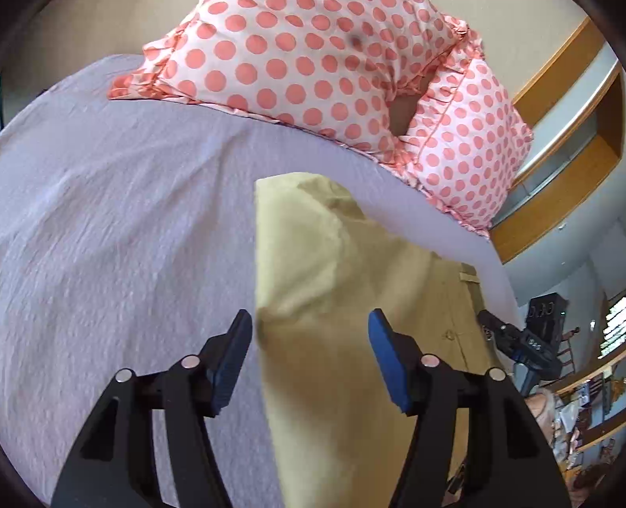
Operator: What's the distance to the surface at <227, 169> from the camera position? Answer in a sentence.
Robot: The surface at <227, 169> appears at a camera distance of 20.2 cm.
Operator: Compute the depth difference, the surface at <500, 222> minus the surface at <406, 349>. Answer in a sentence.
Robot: The additional distance from the camera to the surface at <500, 222>, beyond the surface at <406, 349>, is 141.0 cm.
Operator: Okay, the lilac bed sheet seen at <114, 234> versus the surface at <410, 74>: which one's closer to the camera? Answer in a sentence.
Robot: Measured from the camera, the closer of the lilac bed sheet seen at <114, 234> and the surface at <410, 74> is the lilac bed sheet seen at <114, 234>.
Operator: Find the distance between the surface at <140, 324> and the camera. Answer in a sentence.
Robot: From where the picture was taken, the surface at <140, 324> is about 10.4 cm away.
